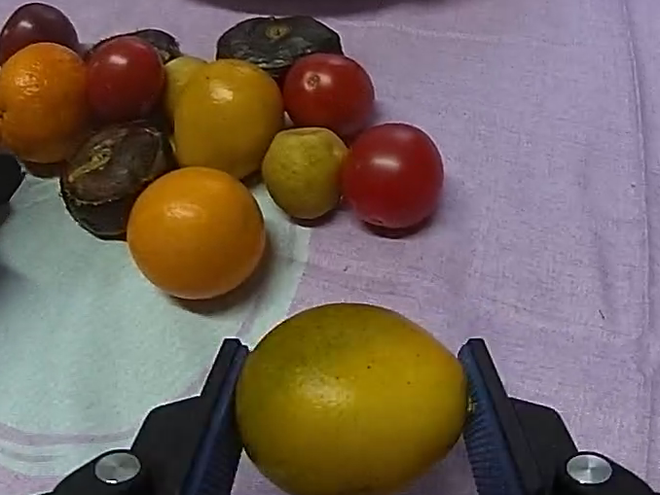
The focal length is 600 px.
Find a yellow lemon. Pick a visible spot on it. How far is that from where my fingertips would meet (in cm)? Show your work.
Where the fingertips would meet: pixel (360, 368), depth ≈ 12.9 cm
Yellow lemon: pixel (350, 403), depth ≈ 9.0 cm
Ahead = object depth − fingertip depth = 9.0 − 12.9 = -3.9 cm
Right of the fingertips ≈ -0.2 cm
Down from the fingertips ≈ -0.5 cm
Total distance = √(ahead² + right² + down²) = √((-3.9)² + (-0.2)² + (-0.5)²) = 3.9 cm
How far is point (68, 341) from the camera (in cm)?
16.3
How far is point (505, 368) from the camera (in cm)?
14.9
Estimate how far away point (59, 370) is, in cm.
15.7
